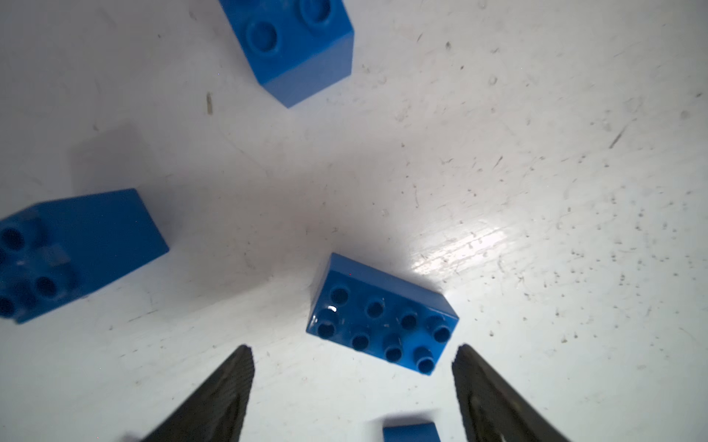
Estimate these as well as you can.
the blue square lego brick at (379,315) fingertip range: 0.8 in
